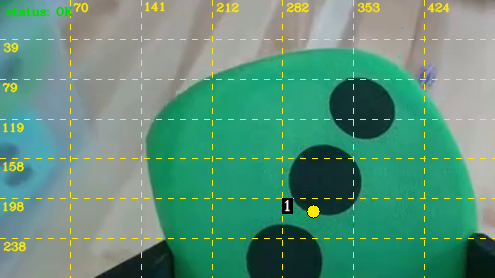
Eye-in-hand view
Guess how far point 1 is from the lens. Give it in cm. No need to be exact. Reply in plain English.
Somewhere near 10 centimetres.
